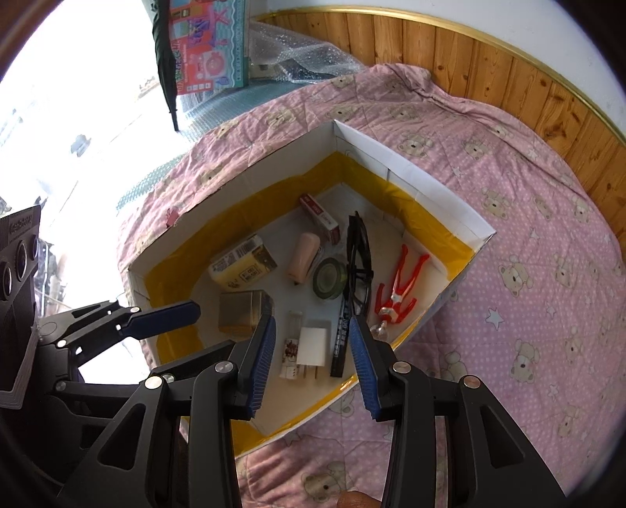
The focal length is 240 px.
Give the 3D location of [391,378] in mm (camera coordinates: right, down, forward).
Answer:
(28, 42, 73)

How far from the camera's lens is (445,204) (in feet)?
0.654

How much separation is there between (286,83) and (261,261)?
2.066ft

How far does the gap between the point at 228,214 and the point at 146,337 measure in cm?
17.2

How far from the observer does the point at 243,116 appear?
0.455m

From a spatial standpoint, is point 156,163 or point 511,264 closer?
point 511,264

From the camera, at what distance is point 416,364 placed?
0.781 ft

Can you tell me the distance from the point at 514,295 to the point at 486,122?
38.0cm

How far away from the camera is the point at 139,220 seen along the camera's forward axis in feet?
1.411

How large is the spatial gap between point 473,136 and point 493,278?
0.302 metres

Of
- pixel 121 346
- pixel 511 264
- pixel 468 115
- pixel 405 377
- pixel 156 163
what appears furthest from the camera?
pixel 156 163

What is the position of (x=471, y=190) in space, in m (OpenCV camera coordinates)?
(0.270, -0.114, 0.326)

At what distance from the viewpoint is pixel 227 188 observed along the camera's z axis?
23.9 centimetres

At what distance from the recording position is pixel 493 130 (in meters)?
0.351

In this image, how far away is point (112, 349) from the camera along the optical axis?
316mm

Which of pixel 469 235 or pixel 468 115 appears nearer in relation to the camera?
pixel 469 235

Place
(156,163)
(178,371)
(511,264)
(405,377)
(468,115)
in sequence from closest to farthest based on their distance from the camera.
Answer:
(405,377) < (178,371) < (511,264) < (468,115) < (156,163)

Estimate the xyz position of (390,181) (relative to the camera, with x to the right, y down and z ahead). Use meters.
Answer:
(0.091, -0.088, 0.253)

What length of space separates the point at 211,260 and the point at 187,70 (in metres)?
0.765

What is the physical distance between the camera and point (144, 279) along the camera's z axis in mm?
237

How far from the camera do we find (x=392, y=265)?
0.292 meters

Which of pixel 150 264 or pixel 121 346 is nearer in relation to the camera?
pixel 150 264

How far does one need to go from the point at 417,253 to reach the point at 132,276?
345mm
